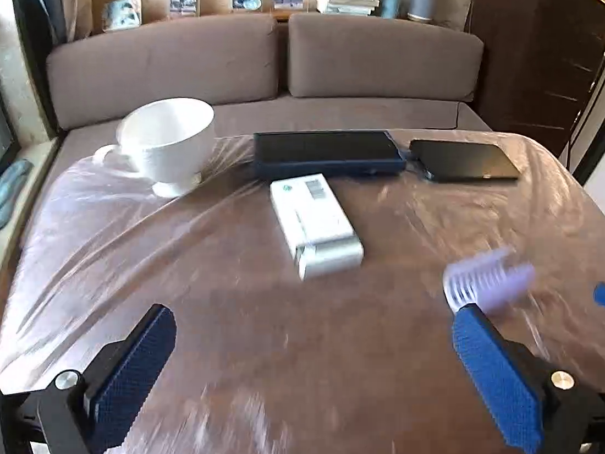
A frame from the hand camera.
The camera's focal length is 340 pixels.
For the slowest grab of the dark tablet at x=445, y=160, should the gripper parked at the right or left edge of the picture be used?
left

If the camera pans left, will the dark tablet drift toward the middle of the frame?
no

